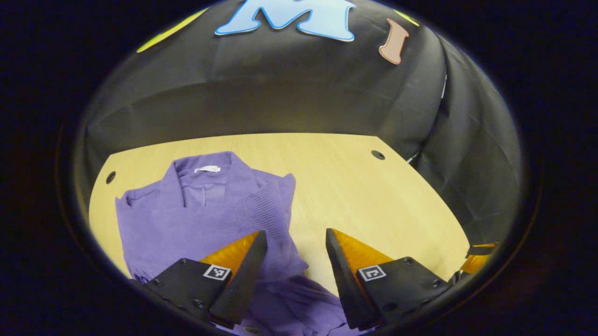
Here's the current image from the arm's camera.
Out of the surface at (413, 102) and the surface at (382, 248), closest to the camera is the surface at (382, 248).
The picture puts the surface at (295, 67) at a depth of 0.326 m.
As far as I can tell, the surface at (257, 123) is 0.432 m from the camera.
